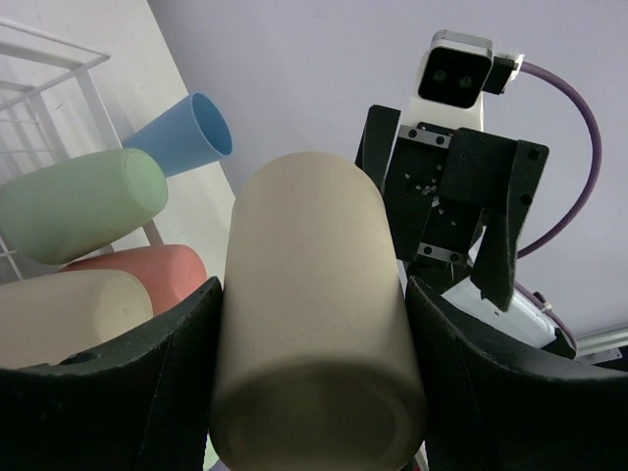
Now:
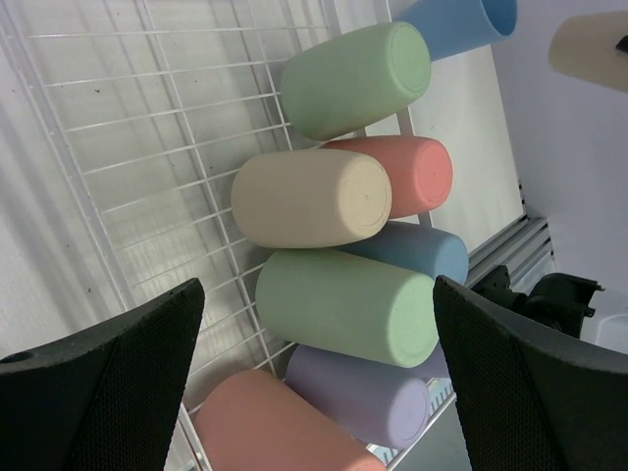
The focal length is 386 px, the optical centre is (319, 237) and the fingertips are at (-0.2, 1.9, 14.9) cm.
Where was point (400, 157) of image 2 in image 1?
[154, 267]
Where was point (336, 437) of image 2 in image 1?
out of view
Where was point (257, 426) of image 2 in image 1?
out of view
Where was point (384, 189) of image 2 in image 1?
[142, 300]
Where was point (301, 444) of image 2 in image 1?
out of view
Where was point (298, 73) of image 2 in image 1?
[20, 198]
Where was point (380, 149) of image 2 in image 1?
[131, 263]
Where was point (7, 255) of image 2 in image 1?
out of view
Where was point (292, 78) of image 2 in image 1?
[13, 203]
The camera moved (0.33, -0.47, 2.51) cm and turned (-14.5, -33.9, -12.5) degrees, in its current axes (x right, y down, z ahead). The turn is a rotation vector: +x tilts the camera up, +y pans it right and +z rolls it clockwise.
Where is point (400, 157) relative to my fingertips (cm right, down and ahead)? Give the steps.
In image 1: (154, 267)
Lens distortion: small
With the camera's turn undone = (154, 267) rotated by (14.5, 33.9, 12.5) degrees = (399, 158)
Shift in x = 399 - 400 = -1 px, too small to triangulate
Estimated depth ≈ 28.2 cm
Right of the camera = (x - centre x) × depth / focal length = (400 - 319) × 28.2 / 386 = 5.9 cm
Down from the camera = (y - centre y) × depth / focal length = (157 - 237) × 28.2 / 386 = -5.8 cm
From the fingertips = (right, down, depth) - fingertips = (5.9, -5.8, 28.2) - (-0.2, 1.9, 14.9) = (6.1, -7.7, 13.3) cm
Would closing now pinch that exact spot? no
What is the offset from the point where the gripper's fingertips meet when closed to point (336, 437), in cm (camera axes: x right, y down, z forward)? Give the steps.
In image 1: out of view, so can't triangulate
Estimated depth ≈ 23.6 cm
Right of the camera = (x - centre x) × depth / focal length = (336 - 319) × 23.6 / 386 = 1.0 cm
Down from the camera = (y - centre y) × depth / focal length = (437 - 237) × 23.6 / 386 = 12.2 cm
From the fingertips = (right, down, depth) - fingertips = (1.0, 12.2, 23.6) - (-0.2, 1.9, 14.9) = (1.2, 10.3, 8.7) cm
Would closing now pinch that exact spot? no
